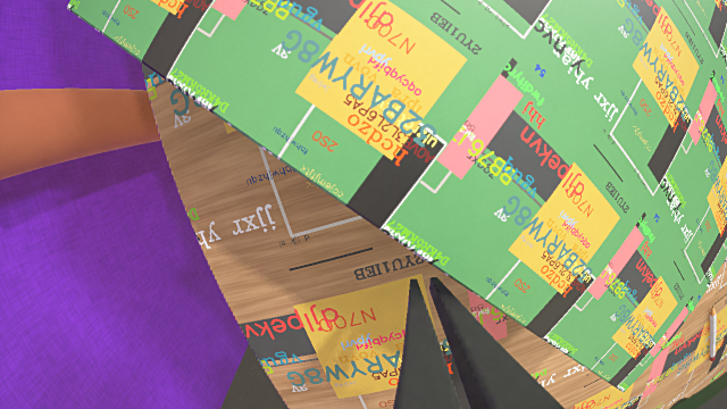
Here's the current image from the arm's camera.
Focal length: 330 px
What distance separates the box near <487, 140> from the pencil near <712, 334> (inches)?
15.9 inches

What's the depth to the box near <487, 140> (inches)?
2.8 inches

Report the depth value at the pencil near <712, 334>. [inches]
7.8 inches

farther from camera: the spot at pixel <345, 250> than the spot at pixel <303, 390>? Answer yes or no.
No

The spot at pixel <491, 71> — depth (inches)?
2.7 inches

